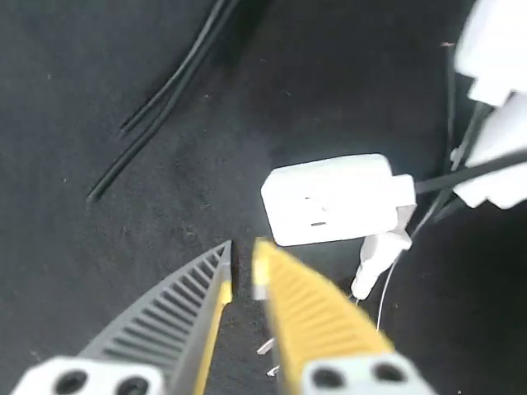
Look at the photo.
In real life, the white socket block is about 55mm long.
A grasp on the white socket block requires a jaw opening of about 31mm.
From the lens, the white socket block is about 136mm away.
